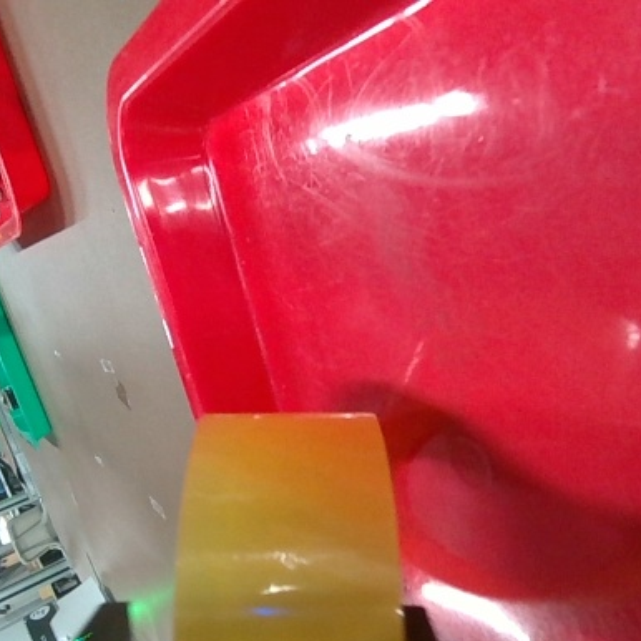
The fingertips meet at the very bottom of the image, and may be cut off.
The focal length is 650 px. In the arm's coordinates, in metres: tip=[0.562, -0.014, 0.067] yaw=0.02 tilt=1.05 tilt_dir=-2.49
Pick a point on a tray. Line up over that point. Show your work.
Tray: at (528, 233)
Where the gripper would land: (453, 516)
Error right in the image ≈ 0.006 m
Error up in the image ≈ 0.093 m
Image right, in the arm's axes = (cos(yaw), sin(yaw)) = (cos(0.02), sin(0.02)) = (1.000, 0.020)
Image up, in the arm's axes = (-sin(yaw), cos(yaw)) = (-0.020, 1.000)
Move = error right × image right + error up × image up = 0.006 × (1.000, 0.020) + 0.093 × (-0.020, 1.000) = (0.004, 0.093) m
Goal = tip + move = (0.562, -0.014) + (0.004, 0.093) = (0.566, 0.079) m
Length of the move = √(0.004² + 0.093²) = 0.093 m
Already lined up (within 0.02 m)? 0.093 ≥ 0.02, so no
